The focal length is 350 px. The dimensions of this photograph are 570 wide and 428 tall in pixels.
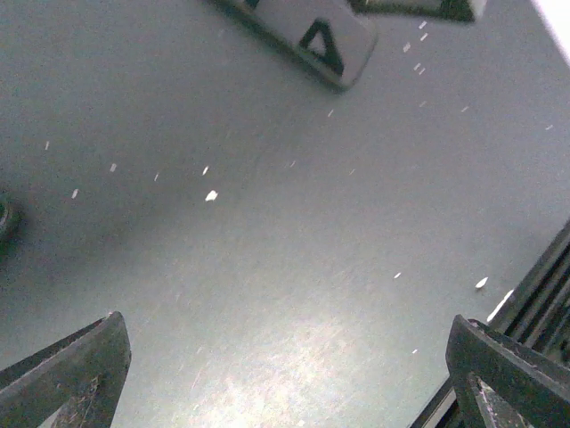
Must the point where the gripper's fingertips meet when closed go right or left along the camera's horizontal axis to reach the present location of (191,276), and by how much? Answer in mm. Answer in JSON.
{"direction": "left", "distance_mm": 60}

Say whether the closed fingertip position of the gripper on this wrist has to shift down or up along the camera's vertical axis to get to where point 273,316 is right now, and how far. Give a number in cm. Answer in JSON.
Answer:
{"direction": "down", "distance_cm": 3.4}

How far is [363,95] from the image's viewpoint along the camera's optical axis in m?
0.30

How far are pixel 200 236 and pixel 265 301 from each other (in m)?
0.06

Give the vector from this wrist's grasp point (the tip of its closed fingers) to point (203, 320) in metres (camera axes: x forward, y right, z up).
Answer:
(0.122, -0.052, -0.032)

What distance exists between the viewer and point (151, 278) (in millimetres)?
210

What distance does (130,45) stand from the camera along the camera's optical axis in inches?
8.96

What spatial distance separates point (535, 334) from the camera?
1.088 feet

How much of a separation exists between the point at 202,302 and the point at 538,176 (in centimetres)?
38.2

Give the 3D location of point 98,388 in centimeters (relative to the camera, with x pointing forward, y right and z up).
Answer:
(8.3, -4.5, -4.1)

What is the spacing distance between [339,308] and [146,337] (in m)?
0.13

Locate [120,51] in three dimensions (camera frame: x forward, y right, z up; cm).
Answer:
(22.5, -10.7, 10.7)

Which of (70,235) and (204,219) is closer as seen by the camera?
(70,235)

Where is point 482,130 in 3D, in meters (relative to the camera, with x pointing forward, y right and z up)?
(0.358, 0.202, 0.088)

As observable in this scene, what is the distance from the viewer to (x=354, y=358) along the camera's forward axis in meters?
0.25

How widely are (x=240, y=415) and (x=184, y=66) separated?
233 mm

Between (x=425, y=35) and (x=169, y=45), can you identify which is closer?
(x=169, y=45)

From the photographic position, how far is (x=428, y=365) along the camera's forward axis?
0.28 meters

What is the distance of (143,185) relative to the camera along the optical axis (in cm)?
21.8

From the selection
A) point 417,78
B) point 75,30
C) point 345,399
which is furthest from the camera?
point 417,78

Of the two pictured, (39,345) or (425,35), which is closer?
(39,345)

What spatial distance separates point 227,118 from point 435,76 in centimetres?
22.4

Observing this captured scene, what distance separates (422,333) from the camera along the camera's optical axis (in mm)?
282

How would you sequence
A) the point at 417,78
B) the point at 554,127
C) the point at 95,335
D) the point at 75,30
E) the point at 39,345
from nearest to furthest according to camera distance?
the point at 95,335
the point at 39,345
the point at 75,30
the point at 417,78
the point at 554,127

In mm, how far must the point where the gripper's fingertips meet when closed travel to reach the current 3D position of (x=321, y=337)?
162

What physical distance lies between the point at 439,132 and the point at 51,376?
34.5 cm

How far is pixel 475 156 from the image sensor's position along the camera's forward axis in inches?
13.63
